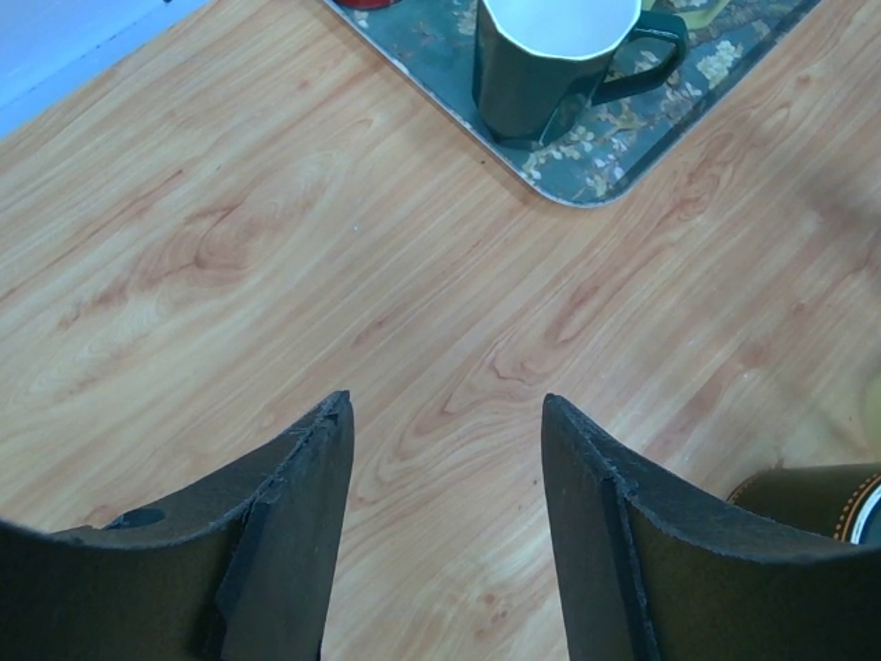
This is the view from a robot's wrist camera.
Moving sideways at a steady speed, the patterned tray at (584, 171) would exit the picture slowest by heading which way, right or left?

left

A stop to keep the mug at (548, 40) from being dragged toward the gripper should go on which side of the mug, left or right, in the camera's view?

left

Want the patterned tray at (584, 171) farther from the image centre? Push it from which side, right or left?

left

